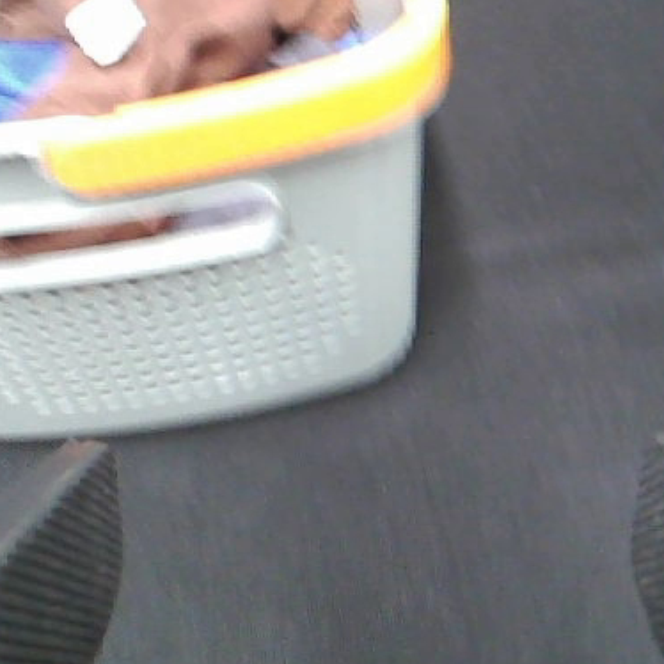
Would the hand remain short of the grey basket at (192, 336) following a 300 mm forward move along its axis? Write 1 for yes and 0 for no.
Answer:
0
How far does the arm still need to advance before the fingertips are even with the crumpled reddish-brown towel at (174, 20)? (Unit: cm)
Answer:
41.3 cm
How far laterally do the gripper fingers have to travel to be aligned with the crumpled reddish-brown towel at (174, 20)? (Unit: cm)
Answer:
10.7 cm left
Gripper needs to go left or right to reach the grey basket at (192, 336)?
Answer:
left
